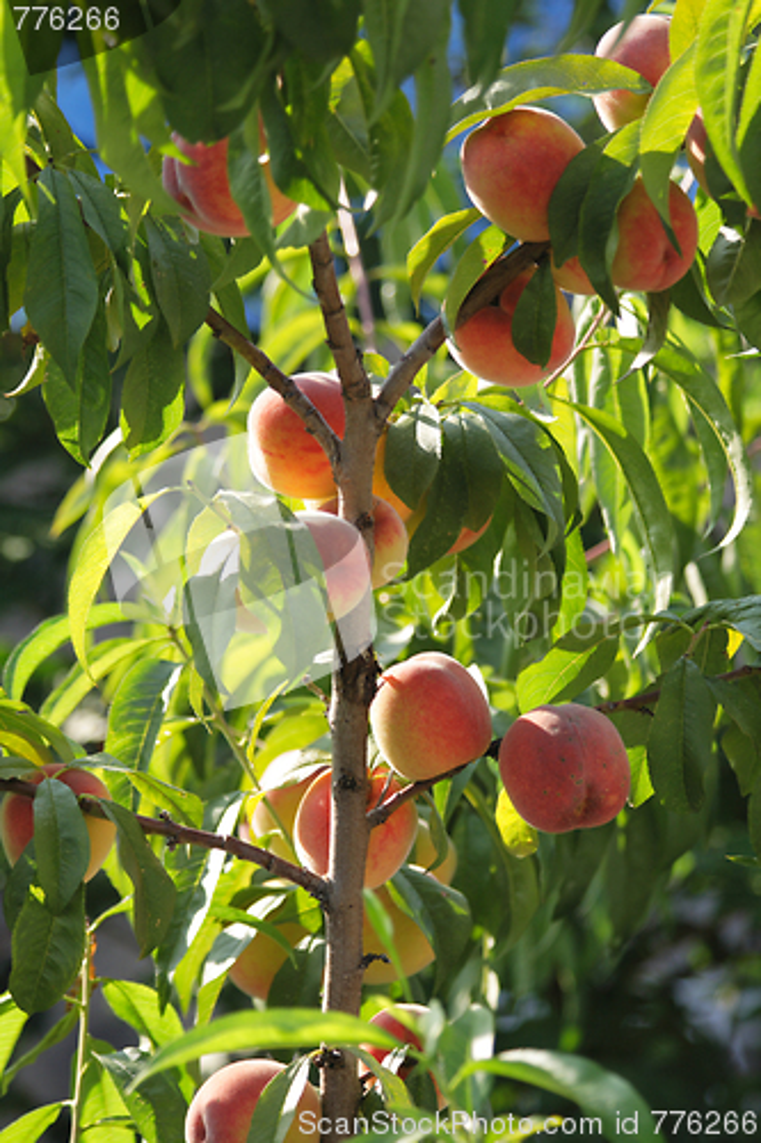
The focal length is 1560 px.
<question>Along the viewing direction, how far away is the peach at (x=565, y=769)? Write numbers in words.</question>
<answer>seventy-nine centimetres</answer>
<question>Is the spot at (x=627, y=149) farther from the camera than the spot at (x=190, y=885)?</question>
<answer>no</answer>
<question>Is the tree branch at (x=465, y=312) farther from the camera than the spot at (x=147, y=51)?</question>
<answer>yes</answer>
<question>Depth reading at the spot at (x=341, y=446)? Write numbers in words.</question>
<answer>eighty centimetres</answer>
